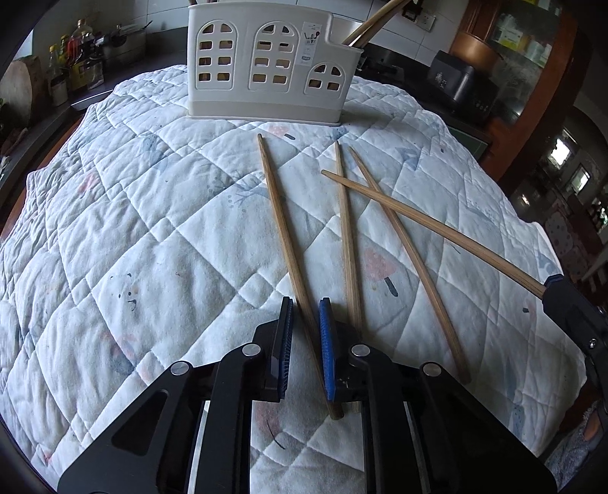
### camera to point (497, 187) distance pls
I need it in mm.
I'd estimate 296mm.

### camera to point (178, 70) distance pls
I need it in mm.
I'd estimate 342mm.

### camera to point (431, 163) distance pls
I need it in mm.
I'd estimate 269mm.

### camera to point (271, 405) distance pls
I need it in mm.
I'd estimate 93mm.

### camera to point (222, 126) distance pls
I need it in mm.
I'd estimate 216mm.

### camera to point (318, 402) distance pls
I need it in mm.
I'd estimate 97mm.

